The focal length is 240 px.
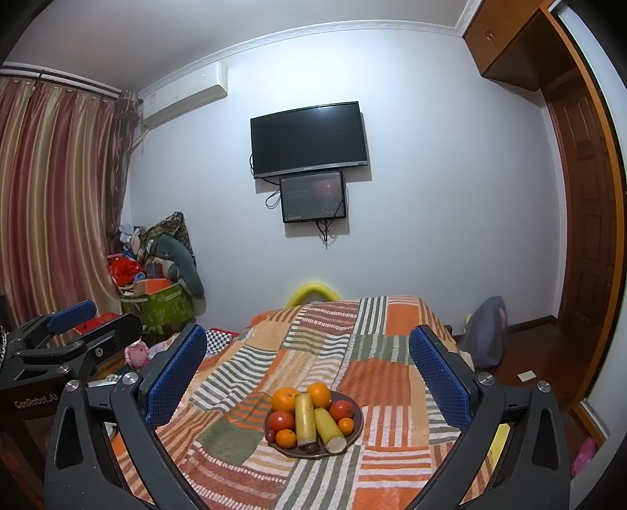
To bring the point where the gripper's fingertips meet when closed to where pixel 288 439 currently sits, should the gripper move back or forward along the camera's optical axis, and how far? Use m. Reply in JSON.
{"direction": "forward", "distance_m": 0.205}

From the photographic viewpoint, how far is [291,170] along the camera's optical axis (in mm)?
1413

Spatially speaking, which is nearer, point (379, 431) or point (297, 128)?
point (379, 431)

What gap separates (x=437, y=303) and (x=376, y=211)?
0.742 meters

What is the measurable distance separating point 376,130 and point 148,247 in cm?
179.3

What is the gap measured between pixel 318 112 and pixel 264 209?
2.379ft

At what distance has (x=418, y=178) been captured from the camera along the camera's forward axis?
4.383ft

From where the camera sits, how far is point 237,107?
1.469m

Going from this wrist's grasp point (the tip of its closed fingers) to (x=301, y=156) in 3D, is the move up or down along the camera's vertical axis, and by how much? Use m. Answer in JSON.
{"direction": "up", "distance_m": 0.665}

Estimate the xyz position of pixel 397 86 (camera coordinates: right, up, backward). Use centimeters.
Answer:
(61.6, 116.0, -123.6)

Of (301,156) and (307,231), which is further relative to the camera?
(307,231)

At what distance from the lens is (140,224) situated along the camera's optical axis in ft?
5.878

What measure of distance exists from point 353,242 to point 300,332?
0.878m

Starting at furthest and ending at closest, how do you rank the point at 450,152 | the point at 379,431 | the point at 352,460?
the point at 450,152, the point at 379,431, the point at 352,460

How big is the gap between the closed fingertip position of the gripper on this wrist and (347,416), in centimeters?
36.9

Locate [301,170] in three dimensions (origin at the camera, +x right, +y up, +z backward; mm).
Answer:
(-30, 544, -1406)

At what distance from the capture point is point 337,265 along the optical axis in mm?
1535

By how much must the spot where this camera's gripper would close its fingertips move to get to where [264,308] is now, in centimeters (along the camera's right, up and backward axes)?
(-29.7, -30.9, -155.8)

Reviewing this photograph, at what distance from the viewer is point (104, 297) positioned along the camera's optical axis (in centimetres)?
130.3

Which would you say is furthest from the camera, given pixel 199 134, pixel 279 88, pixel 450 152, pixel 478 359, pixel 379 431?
pixel 199 134

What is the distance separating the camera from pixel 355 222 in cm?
146.5

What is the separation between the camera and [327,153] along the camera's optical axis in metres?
1.355

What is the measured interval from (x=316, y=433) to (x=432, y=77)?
1.982 m

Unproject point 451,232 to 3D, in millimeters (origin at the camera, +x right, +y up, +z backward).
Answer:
(930, 177, -1347)

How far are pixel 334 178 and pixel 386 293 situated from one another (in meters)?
0.792

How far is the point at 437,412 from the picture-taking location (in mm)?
356

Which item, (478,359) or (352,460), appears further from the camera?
(478,359)
